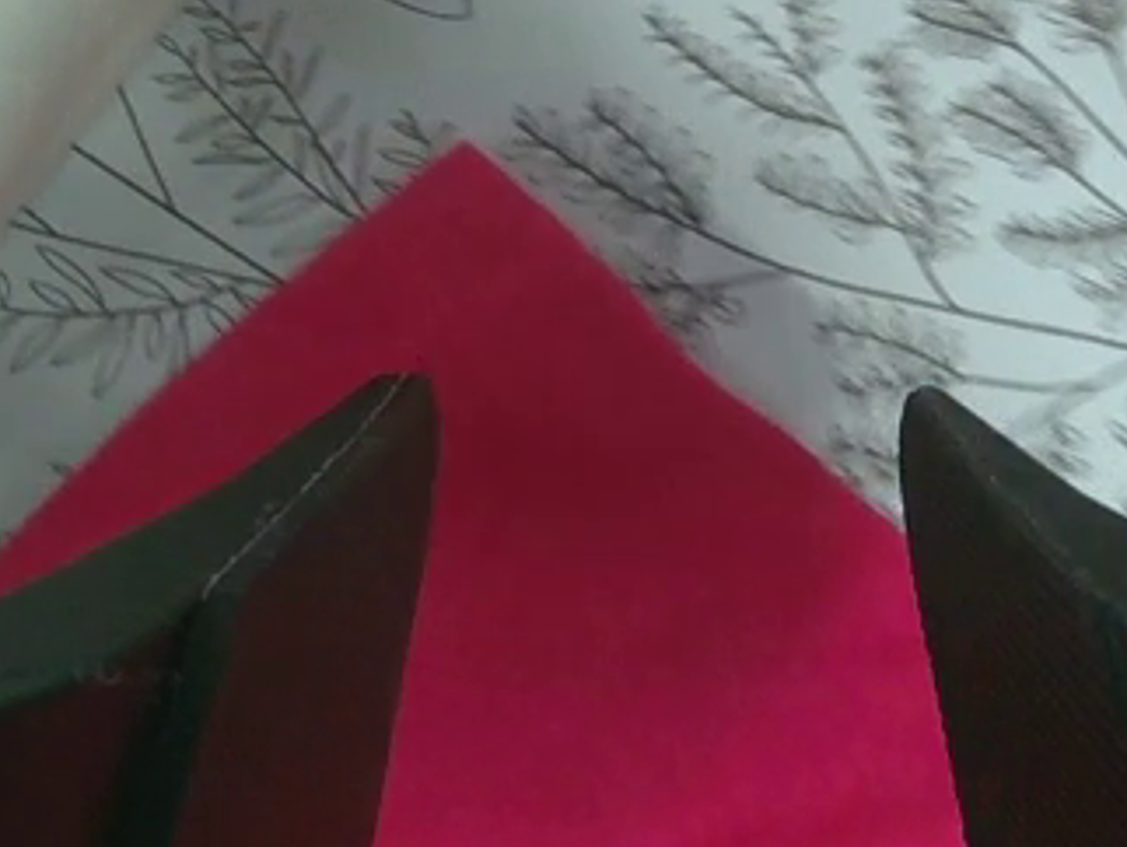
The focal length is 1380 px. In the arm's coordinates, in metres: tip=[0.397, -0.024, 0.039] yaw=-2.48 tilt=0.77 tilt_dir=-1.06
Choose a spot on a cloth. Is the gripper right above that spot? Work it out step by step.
Cloth: pixel (670, 834)
Where the gripper would land: (638, 387)
Error right in the image ≈ 0.005 m
Error up in the image ≈ -0.060 m
Image right, in the arm's axes = (cos(yaw), sin(yaw)) = (cos(-2.48), sin(-2.48)) = (-0.789, -0.614)
Image up, in the arm's axes = (-sin(yaw), cos(yaw)) = (0.614, -0.789)
Move = error right × image right + error up × image up = 0.005 × (-0.789, -0.614) + (-0.060) × (0.614, -0.789) = (-0.041, 0.044) m
Goal = tip + move = (0.397, -0.024) + (-0.041, 0.044) = (0.356, 0.020) m
Length of the move = √((-0.041)² + 0.044²) = 0.060 m
Lined up (within 0.02 m)? 0.060 ≥ 0.02, so no
